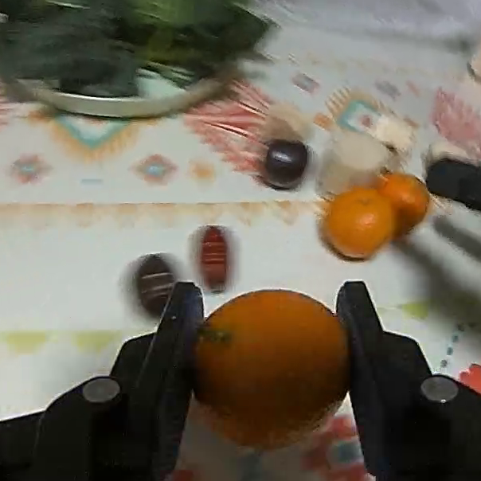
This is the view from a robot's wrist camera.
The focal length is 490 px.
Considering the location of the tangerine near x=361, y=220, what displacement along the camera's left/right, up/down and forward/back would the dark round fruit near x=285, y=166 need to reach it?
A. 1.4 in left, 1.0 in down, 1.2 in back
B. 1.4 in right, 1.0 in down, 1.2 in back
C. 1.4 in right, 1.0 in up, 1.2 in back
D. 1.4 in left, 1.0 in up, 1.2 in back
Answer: B
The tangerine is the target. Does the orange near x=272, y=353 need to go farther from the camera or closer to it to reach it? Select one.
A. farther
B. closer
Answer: A
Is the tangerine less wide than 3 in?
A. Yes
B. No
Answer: A
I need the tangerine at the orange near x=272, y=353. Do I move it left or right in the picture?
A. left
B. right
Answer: A
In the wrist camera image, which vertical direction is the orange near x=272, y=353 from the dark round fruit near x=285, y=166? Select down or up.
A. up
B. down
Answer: B
